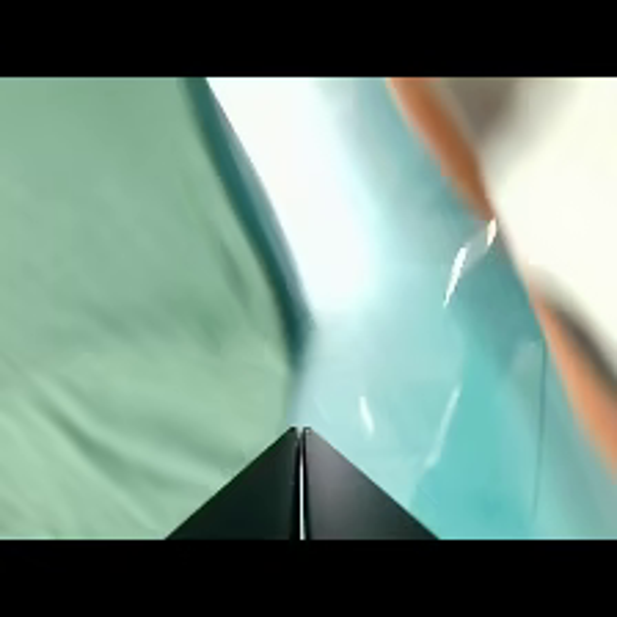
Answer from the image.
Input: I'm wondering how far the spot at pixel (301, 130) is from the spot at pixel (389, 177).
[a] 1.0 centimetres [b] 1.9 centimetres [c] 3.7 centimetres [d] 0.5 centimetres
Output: [c] 3.7 centimetres
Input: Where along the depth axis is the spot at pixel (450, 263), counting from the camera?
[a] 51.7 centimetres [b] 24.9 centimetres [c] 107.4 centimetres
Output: [b] 24.9 centimetres
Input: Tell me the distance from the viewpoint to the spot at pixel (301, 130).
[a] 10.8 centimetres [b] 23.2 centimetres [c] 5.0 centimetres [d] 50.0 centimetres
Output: [b] 23.2 centimetres
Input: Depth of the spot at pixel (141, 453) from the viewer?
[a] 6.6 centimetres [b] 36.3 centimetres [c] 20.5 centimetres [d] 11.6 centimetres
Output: [b] 36.3 centimetres
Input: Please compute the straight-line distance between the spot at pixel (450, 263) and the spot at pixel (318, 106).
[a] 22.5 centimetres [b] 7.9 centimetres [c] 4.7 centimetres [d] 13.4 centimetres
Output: [b] 7.9 centimetres
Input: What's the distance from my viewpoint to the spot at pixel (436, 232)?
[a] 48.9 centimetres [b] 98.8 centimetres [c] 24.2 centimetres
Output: [c] 24.2 centimetres
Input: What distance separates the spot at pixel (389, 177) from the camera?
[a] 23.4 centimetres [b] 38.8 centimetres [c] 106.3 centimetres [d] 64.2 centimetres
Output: [a] 23.4 centimetres
